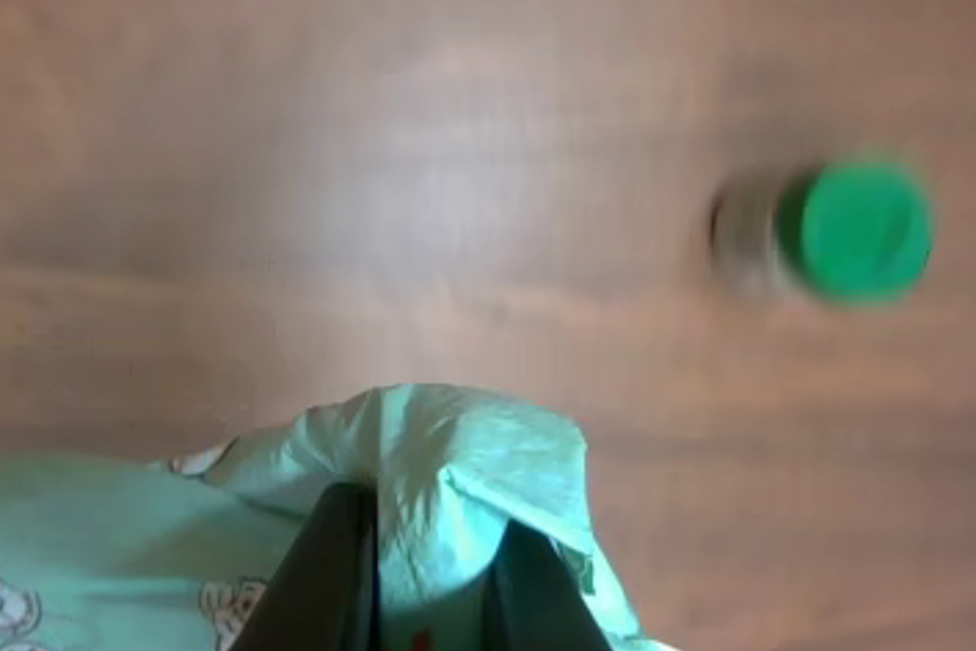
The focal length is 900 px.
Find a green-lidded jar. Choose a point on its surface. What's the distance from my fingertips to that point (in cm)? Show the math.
Where the fingertips would meet: pixel (420, 538), depth ≈ 9.5 cm
Green-lidded jar: pixel (820, 227), depth ≈ 39.5 cm
Ahead = object depth − fingertip depth = 39.5 − 9.5 = 30.0 cm
Right of the fingertips ≈ 17.4 cm
Down from the fingertips ≈ -3.1 cm
Total distance = √(ahead² + right² + down²) = √(30.0² + 17.4² + (-3.1)²) = 34.8 cm
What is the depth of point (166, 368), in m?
0.427
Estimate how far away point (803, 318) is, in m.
0.485
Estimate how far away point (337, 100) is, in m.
0.446
